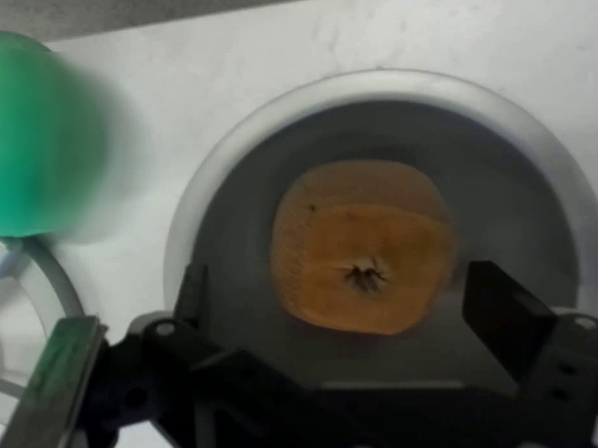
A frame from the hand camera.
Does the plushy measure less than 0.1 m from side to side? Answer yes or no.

yes

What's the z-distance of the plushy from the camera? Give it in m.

It's 0.170 m away.

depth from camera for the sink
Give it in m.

Looks like 0.169 m.

